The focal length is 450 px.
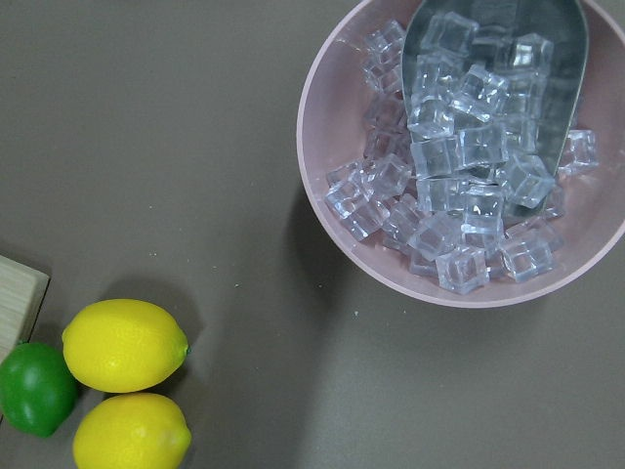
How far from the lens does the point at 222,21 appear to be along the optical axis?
0.377 metres

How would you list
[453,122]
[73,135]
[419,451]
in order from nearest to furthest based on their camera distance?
[453,122] → [419,451] → [73,135]

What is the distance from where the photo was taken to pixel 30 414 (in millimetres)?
330

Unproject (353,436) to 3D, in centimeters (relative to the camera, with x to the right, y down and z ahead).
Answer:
(3.1, 15.9, 35.3)

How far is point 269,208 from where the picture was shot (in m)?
0.366

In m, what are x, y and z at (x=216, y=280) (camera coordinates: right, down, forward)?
(-0.080, 0.039, 0.369)

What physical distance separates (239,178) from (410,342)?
189 millimetres

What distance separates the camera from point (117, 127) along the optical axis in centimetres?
38.3

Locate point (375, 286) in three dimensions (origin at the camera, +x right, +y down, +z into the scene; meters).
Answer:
(0.049, 0.042, 0.355)

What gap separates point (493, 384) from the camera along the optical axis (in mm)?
343

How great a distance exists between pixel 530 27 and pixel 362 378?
0.869 ft

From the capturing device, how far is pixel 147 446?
0.306 m

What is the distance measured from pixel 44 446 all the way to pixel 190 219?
22.7 cm

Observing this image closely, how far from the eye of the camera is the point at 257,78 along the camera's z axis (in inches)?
14.63

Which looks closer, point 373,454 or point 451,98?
point 451,98

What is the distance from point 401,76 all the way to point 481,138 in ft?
0.200

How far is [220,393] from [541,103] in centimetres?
31.0

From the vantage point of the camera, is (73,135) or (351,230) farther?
(73,135)

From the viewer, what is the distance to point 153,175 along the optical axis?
0.378 metres

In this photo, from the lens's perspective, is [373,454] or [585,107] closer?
[585,107]

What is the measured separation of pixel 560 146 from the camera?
0.853ft

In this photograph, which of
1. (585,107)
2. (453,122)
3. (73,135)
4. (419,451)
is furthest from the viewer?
(73,135)

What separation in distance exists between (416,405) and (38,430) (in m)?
0.285
